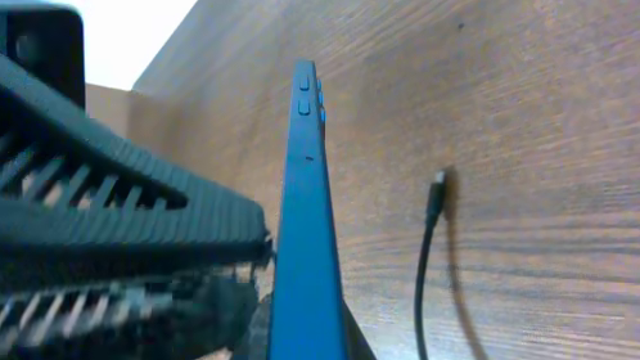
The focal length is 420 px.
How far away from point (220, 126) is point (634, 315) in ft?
1.459

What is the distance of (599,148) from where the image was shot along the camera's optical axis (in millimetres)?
184

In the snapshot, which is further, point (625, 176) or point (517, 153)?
point (517, 153)

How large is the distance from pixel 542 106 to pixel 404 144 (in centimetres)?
8.9

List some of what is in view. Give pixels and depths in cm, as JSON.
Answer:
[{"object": "charger", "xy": [422, 273], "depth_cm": 24.9}]

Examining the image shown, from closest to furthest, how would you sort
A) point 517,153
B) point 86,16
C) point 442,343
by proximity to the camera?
point 517,153 → point 442,343 → point 86,16

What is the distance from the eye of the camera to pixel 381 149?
29.2 centimetres

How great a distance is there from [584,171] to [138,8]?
0.668 metres

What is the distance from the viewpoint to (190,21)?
651 mm

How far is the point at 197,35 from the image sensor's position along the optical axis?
2.039ft

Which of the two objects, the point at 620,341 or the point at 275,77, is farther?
the point at 275,77

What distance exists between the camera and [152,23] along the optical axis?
2.262ft

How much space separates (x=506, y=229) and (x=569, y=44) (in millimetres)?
95

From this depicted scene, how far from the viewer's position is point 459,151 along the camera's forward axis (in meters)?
0.241

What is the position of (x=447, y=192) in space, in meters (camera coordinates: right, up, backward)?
(0.074, -0.007, -0.245)

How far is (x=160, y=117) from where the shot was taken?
2.404 ft

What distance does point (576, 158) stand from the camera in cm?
19.1

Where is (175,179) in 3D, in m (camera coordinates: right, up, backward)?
(-0.027, 0.000, -0.077)
